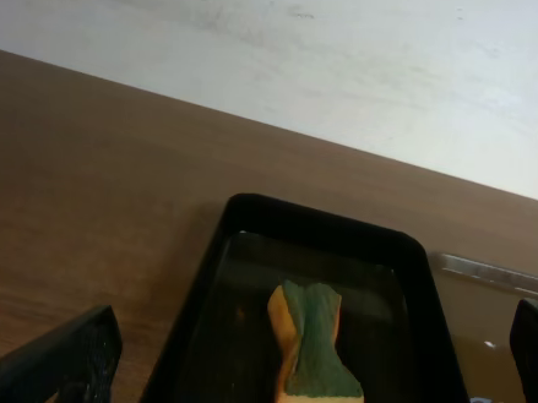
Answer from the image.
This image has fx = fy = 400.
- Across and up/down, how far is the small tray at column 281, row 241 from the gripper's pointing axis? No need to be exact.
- 4 centimeters left / 15 centimeters down
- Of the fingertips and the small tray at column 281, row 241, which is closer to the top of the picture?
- the small tray at column 281, row 241
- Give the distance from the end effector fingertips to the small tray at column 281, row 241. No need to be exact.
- 29 centimeters
